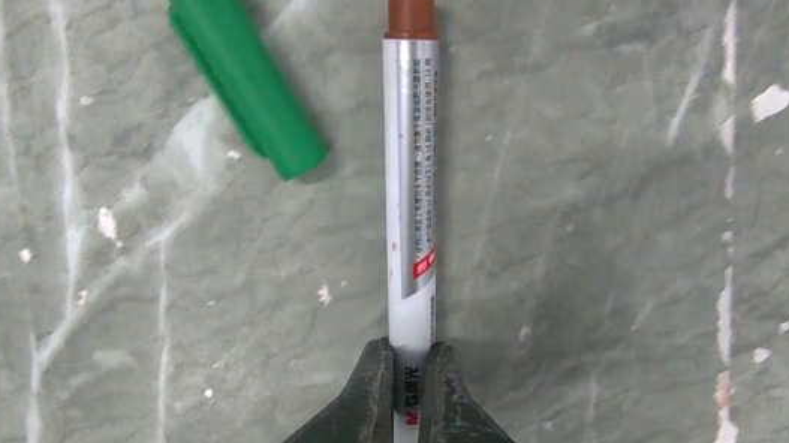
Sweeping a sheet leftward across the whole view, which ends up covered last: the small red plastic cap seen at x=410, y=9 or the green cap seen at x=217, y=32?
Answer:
The green cap
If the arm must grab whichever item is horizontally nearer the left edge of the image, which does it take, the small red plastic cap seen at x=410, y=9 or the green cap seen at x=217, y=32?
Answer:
The green cap
